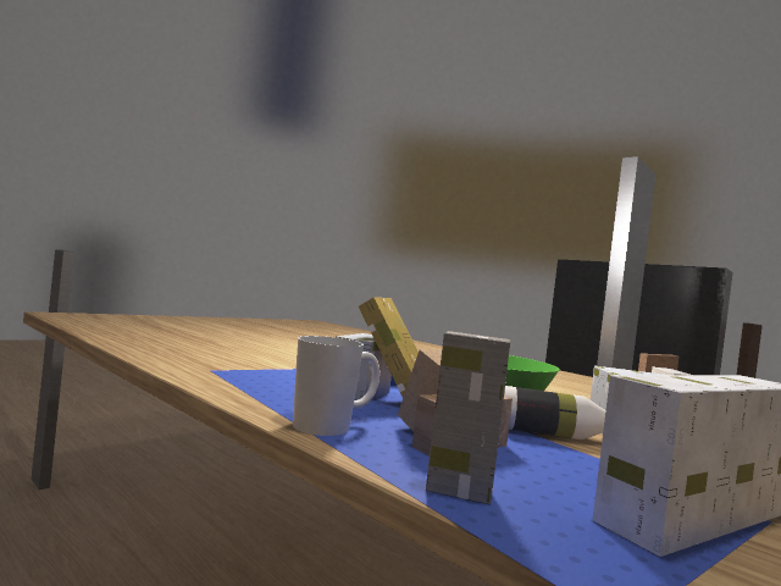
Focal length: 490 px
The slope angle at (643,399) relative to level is 90 degrees.
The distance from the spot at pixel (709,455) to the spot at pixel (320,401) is 35.5 centimetres.
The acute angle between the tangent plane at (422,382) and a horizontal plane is 90 degrees.
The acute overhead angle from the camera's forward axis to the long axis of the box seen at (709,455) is 58 degrees.
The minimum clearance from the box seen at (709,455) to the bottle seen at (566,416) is 12.2 centimetres.
